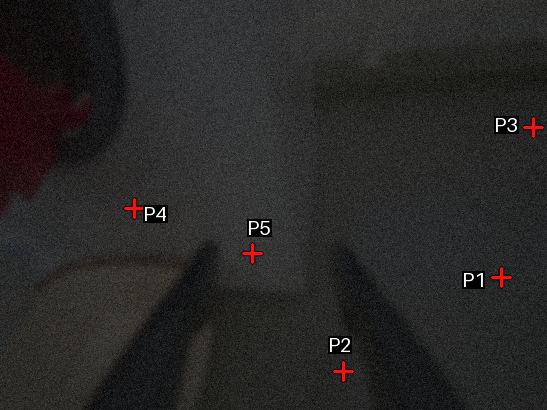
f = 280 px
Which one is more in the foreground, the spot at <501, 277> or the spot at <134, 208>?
The spot at <134, 208>.
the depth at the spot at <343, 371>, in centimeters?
Its depth is about 36.1 cm.
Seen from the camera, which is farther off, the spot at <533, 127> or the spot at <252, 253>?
Farther: the spot at <533, 127>
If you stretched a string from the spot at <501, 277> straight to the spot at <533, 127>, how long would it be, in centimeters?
~42.4 cm
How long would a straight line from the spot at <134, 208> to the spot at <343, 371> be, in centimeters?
approx 33.7 cm
